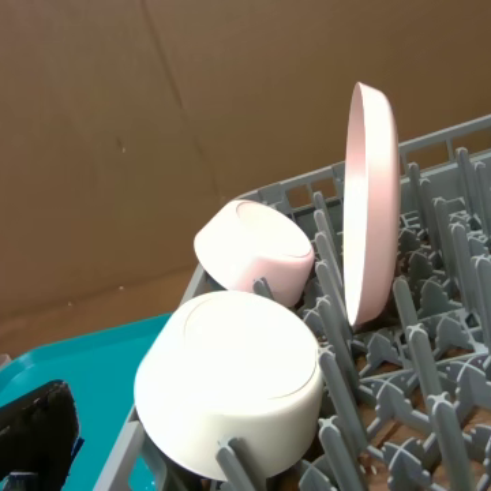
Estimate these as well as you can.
Given the gripper's current pointing direction, how far ahead of the fingertips is the glossy white bowl located at column 229, row 377? Answer: 11.2 cm.
The glossy white bowl located at column 229, row 377 — left of the gripper or not? Reply YES or NO. Answer: YES.
